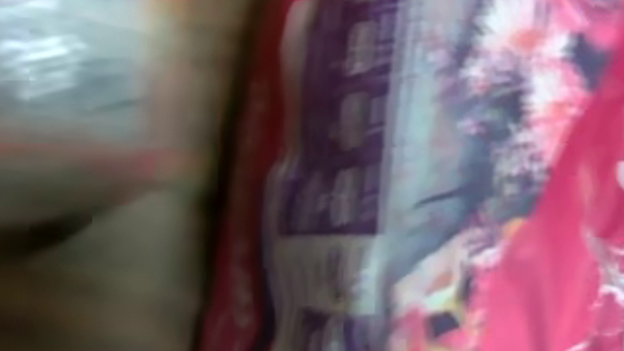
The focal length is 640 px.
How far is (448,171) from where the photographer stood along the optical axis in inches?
3.04

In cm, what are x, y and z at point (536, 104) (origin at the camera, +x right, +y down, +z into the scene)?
(2.9, -0.9, 8.3)

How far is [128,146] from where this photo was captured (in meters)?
0.073

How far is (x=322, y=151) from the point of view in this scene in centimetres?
8.2

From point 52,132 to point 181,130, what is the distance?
0.182ft

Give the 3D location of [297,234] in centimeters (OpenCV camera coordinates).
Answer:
(-0.2, 0.8, 8.3)

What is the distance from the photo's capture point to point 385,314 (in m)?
0.073

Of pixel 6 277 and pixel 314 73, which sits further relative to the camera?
pixel 6 277

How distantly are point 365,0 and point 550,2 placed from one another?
0.084 ft

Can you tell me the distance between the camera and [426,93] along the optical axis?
78mm

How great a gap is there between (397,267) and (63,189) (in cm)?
4.0

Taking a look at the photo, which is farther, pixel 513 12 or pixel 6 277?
pixel 6 277

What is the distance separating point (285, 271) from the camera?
0.083 meters

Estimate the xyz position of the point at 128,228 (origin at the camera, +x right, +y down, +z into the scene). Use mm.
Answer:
(-34, 10, 118)

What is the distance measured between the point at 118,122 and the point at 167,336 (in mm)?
59

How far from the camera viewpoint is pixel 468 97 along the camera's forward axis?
7.9 cm

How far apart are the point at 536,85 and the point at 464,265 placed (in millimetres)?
26

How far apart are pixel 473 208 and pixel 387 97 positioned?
1.7 cm

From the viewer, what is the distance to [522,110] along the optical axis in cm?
8.2

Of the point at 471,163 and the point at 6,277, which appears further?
the point at 6,277

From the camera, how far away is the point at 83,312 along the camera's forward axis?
113 mm
